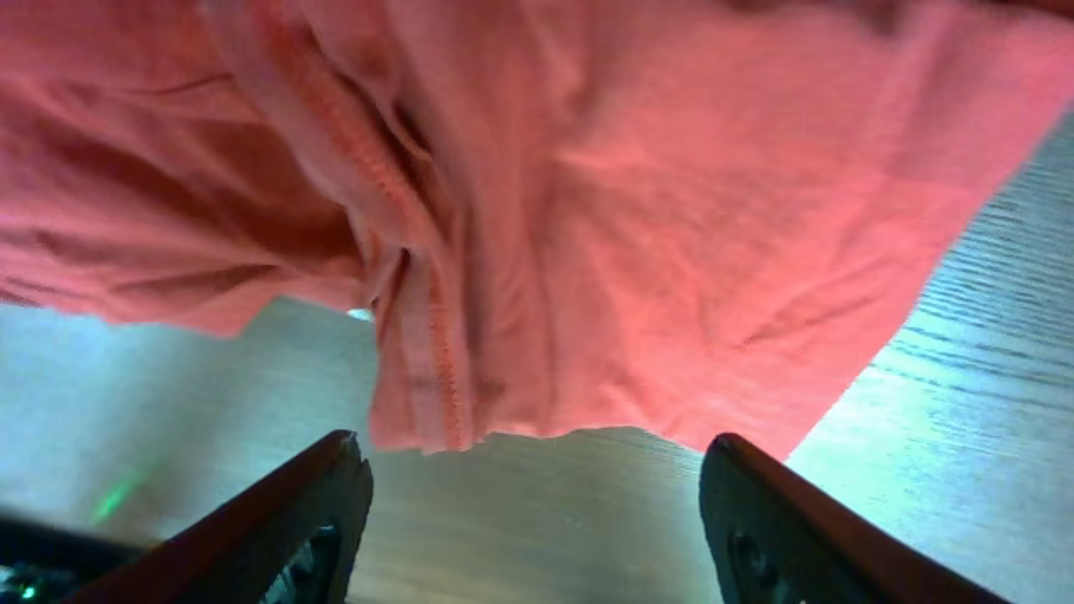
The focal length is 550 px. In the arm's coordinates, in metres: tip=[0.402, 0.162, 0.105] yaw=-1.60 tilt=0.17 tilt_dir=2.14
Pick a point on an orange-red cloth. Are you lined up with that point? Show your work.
Orange-red cloth: pixel (635, 195)
Spot straight below the gripper: (572, 283)
Offset right in the picture ≈ 0.016 m
Offset up in the picture ≈ 0.027 m
Picture right, in the arm's axes = (cos(yaw), sin(yaw)) = (cos(-1.60), sin(-1.60)) = (-0.029, -1.000)
Picture up, in the arm's axes = (-sin(yaw), cos(yaw)) = (1.000, -0.029)
Move = offset right × picture right + offset up × picture up = 0.016 × (-0.029, -1.000) + 0.027 × (1.000, -0.029) = (0.027, -0.017) m
Goal = tip + move = (0.402, 0.162) + (0.027, -0.017) = (0.429, 0.145) m
Length of the move = √(0.027² + (-0.017)²) = 0.032 m
Lined up (within 0.02 m)? 0.032 ≥ 0.02, so no
